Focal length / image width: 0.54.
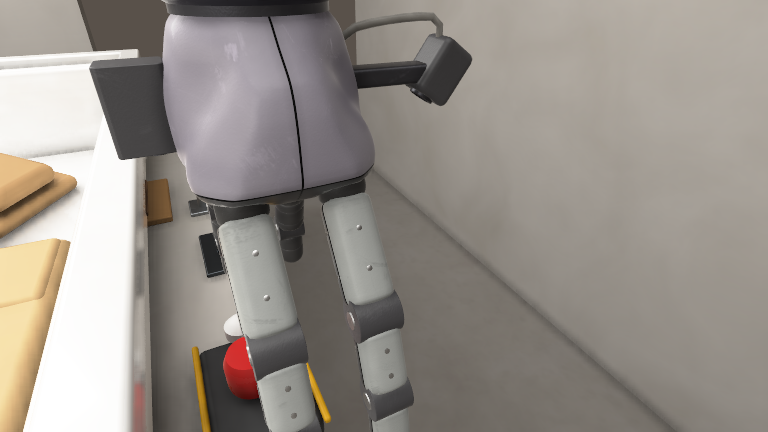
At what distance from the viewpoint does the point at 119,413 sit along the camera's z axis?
0.610ft

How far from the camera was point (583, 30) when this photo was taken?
117.7 cm

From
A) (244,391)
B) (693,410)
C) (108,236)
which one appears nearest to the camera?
(108,236)

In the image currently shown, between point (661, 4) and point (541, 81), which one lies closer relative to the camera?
point (661, 4)

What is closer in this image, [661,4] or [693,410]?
[661,4]

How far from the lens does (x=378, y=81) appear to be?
17.4 centimetres

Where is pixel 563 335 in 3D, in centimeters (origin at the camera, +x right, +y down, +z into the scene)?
(63.5, 42.3, 150.1)

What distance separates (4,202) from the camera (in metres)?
0.675

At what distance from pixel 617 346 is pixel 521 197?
0.571m

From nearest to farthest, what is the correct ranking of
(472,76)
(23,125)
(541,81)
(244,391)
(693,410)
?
1. (244,391)
2. (23,125)
3. (693,410)
4. (541,81)
5. (472,76)

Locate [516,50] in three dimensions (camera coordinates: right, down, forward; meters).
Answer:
(0.442, -0.552, 1.415)

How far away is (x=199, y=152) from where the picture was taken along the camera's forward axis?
0.130 m

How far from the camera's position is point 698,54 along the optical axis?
0.938 meters

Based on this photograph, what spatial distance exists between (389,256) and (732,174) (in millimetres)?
1256

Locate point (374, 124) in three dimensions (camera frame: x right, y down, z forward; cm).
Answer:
(-5.8, -55.5, 257.1)

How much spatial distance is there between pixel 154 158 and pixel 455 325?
3.618 ft

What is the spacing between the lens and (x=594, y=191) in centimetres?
126.0

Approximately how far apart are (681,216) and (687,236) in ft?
0.168

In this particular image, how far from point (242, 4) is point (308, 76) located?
1.08 inches

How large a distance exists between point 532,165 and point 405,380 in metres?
1.417

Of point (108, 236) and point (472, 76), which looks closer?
point (108, 236)

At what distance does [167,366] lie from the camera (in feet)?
1.602

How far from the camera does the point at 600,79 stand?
116.3 cm
